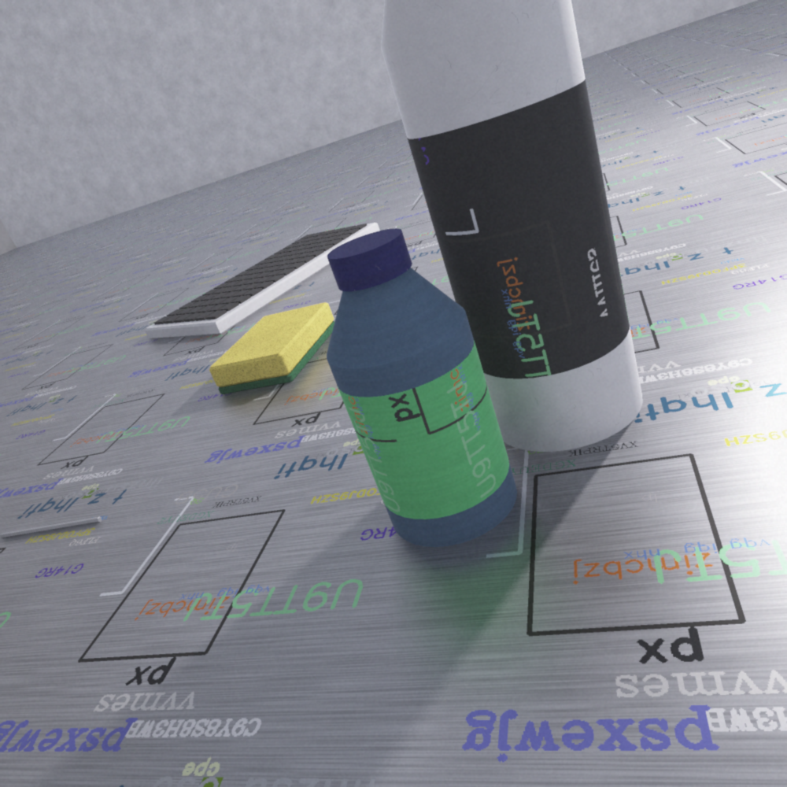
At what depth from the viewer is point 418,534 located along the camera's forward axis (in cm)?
28.0

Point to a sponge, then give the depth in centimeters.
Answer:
(274,349), 50.3 centimeters

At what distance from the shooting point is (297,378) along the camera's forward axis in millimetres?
503

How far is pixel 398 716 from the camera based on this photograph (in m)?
0.21

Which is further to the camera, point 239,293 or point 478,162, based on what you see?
point 239,293

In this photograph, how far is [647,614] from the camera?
21.6 centimetres

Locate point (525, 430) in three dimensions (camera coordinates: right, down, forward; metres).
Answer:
(0.062, 0.018, 0.315)

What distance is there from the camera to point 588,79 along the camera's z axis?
5.913 feet

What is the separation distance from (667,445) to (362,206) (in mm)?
910

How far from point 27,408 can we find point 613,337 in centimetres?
60.2

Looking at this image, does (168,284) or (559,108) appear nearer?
(559,108)

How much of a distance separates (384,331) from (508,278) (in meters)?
0.07

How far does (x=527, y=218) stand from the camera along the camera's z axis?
10.37 inches

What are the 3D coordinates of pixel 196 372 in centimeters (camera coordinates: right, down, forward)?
(-17.7, -1.9, 59.7)

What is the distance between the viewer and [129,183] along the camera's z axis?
320.3 centimetres

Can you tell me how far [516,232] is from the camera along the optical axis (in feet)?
0.87

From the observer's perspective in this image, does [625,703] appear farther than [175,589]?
No

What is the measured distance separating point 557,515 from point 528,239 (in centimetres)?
11.3
